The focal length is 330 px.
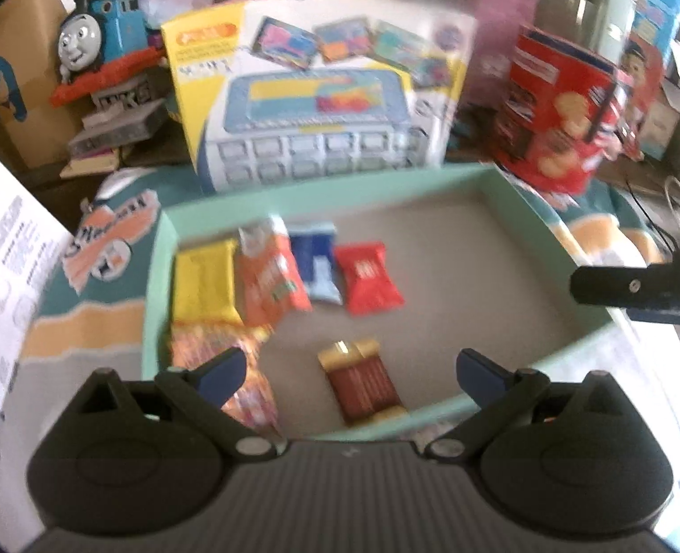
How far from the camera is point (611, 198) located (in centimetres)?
43.4

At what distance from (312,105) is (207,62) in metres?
0.12

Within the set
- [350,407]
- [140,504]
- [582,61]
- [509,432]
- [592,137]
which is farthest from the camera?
[592,137]

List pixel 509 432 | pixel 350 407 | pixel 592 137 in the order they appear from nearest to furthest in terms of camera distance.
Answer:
pixel 509 432
pixel 350 407
pixel 592 137

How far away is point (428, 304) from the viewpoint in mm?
304

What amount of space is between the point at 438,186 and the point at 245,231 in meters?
0.23

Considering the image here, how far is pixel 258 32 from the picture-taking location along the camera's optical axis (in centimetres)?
24.9

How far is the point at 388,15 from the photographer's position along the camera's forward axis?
0.25 metres

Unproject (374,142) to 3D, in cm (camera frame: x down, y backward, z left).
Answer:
(-16.1, -37.5, -4.1)

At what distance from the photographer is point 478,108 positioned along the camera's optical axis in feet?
1.87

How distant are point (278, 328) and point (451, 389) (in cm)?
15.6

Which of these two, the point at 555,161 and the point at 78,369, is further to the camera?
the point at 555,161

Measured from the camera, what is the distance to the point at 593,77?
0.27 m

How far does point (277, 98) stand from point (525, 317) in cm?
34.3

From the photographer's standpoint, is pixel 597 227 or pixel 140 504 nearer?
pixel 140 504

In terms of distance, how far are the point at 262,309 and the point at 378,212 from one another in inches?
6.97

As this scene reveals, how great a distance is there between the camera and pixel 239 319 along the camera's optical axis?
0.27 meters

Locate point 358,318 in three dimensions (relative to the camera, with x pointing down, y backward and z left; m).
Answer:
(0.038, -0.294, -0.016)

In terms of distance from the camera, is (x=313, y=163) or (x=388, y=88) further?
(x=313, y=163)

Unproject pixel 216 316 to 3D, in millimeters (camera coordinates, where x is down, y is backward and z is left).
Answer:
(34, -269, 105)

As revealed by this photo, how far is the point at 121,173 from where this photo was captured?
43.9 centimetres

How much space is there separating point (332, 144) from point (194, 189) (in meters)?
0.20

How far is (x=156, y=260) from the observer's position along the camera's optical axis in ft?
0.88
